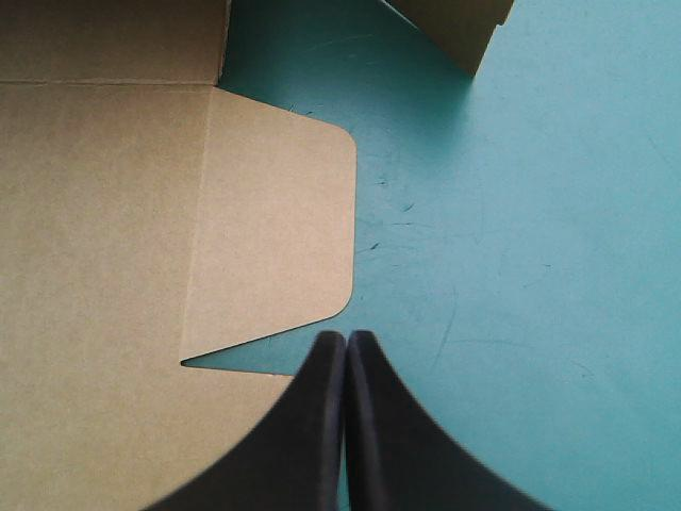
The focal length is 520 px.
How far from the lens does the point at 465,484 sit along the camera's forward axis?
6.5 centimetres

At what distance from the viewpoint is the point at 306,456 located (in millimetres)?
72

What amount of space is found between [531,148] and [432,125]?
0.210 ft

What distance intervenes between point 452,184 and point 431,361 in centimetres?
10.9

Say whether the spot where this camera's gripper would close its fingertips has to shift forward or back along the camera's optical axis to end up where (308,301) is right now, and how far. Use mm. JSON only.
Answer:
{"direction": "forward", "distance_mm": 190}

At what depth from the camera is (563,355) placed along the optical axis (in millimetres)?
301

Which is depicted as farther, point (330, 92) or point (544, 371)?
point (330, 92)

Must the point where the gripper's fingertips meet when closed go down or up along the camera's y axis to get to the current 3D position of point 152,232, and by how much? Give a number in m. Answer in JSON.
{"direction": "up", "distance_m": 0.031}

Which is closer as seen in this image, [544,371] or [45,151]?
[544,371]

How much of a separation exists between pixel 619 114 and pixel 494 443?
0.718ft

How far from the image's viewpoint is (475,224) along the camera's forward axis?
32.3 centimetres

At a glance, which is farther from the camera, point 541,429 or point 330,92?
point 330,92

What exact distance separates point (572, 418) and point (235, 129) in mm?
265

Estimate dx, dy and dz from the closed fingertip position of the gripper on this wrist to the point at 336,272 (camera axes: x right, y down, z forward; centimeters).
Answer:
(-0.3, -0.7, 19.5)

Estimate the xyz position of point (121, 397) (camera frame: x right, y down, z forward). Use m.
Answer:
(-0.123, 0.095, 0.300)

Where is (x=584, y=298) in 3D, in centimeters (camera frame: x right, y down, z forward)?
(14.3, 4.0, 30.9)

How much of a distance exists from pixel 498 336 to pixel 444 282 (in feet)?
0.14

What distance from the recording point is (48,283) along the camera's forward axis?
12.60 inches

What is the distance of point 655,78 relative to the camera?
13.63 inches

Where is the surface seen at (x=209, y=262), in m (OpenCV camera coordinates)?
(-0.079, 0.019, 0.321)

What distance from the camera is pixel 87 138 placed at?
1.134 ft

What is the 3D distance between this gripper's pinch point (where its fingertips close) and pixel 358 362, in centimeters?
2.2

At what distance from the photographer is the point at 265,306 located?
312mm

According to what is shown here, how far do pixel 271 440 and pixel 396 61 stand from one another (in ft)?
1.04

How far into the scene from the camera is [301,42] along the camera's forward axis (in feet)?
1.18
